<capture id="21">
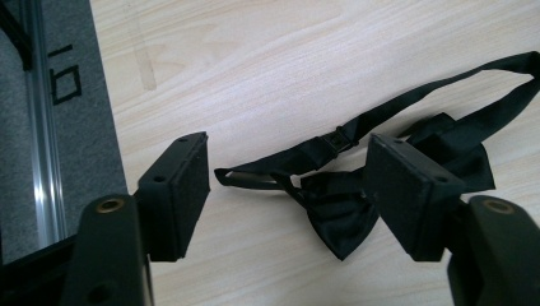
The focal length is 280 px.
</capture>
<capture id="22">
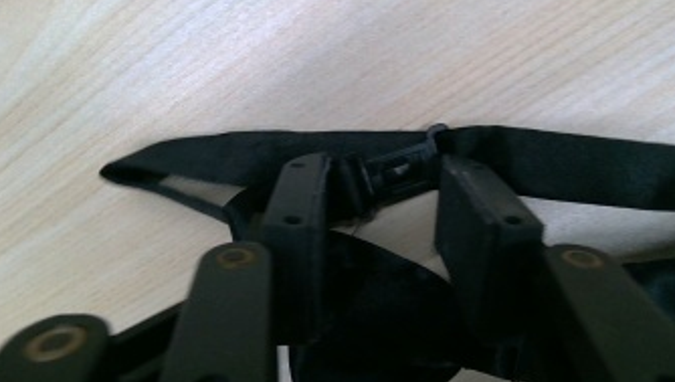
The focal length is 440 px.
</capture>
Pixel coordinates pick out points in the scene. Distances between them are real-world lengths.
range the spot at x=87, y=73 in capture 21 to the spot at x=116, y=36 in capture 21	1.029 m
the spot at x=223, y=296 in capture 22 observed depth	0.064 m
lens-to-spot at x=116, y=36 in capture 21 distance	0.209 m
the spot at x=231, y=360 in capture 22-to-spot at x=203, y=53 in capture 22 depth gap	0.061 m
